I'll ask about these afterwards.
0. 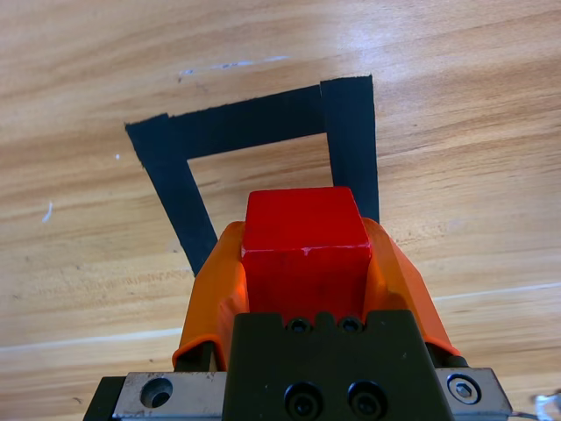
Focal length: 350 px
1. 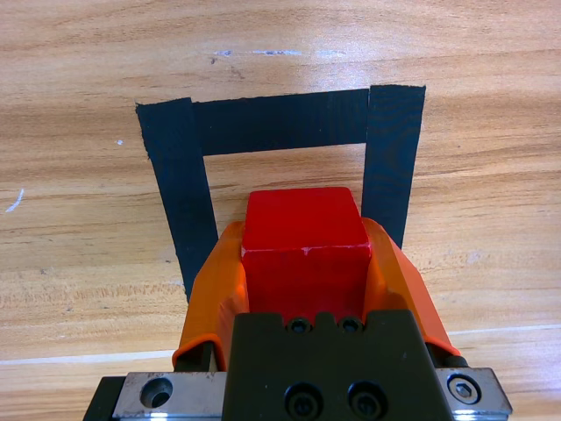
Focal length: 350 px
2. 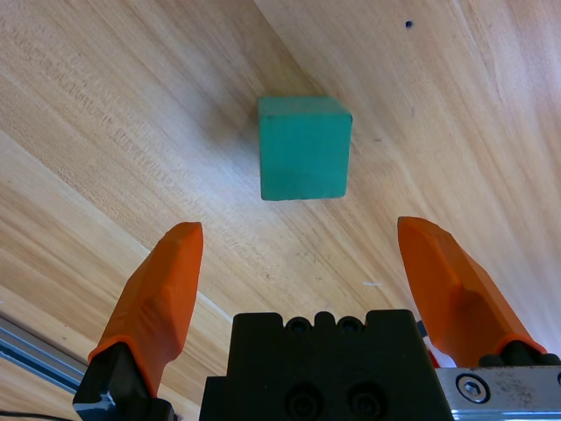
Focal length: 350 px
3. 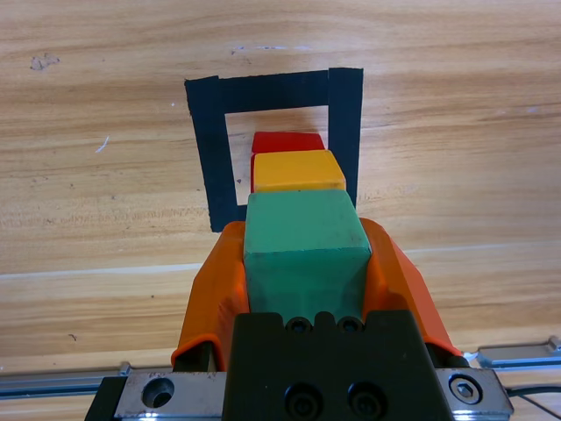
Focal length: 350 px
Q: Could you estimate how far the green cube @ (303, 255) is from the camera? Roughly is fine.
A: Around 11 centimeters
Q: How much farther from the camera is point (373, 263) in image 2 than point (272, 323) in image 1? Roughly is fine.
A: 16 centimeters
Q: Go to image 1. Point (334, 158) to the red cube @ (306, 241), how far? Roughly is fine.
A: Around 4 centimeters
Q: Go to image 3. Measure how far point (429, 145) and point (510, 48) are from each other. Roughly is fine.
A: Around 7 centimeters
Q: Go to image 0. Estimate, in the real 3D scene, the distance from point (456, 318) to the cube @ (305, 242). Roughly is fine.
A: Around 15 centimeters
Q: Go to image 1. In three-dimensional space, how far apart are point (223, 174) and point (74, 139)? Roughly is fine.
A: Around 6 centimeters
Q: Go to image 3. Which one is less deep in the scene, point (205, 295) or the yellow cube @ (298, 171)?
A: Point (205, 295)
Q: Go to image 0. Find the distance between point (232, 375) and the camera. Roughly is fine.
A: Around 7 centimeters
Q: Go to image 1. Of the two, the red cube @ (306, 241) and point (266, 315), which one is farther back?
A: The red cube @ (306, 241)
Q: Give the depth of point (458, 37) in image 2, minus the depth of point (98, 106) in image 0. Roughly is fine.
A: 3 centimeters
